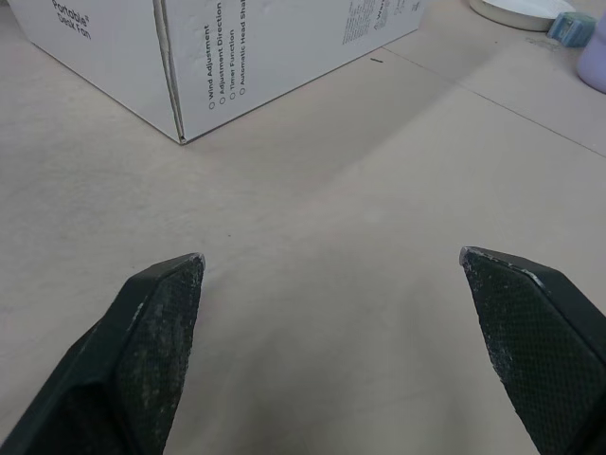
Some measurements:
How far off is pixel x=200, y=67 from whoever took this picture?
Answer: It's 15.7 centimeters away.
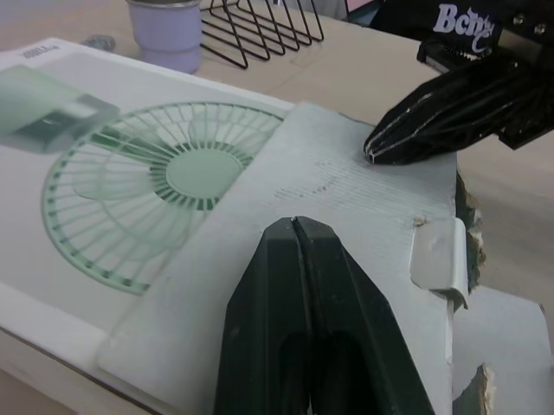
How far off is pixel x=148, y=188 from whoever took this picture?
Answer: It's 12.1 centimeters away.
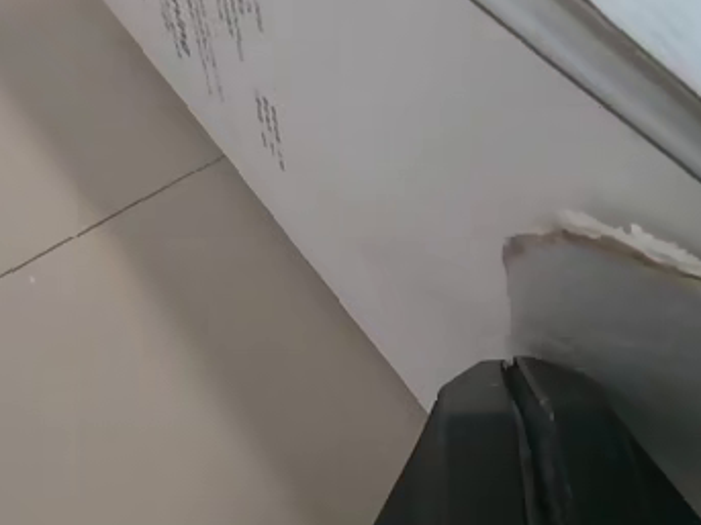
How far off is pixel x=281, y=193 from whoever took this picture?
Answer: It's 16.2 centimeters away.
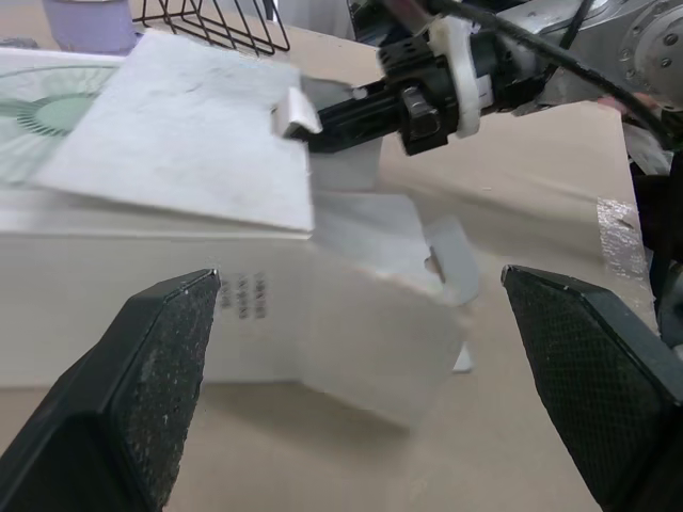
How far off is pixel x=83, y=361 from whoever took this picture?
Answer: It's 6.3 centimeters away.
